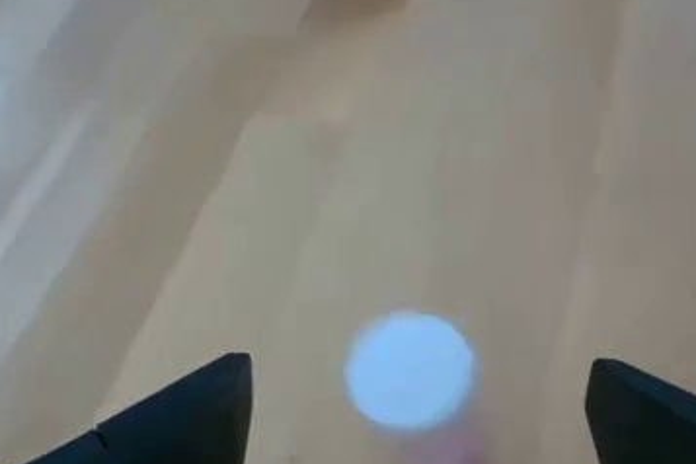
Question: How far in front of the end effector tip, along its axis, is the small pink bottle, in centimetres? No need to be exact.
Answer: About 2 centimeters.

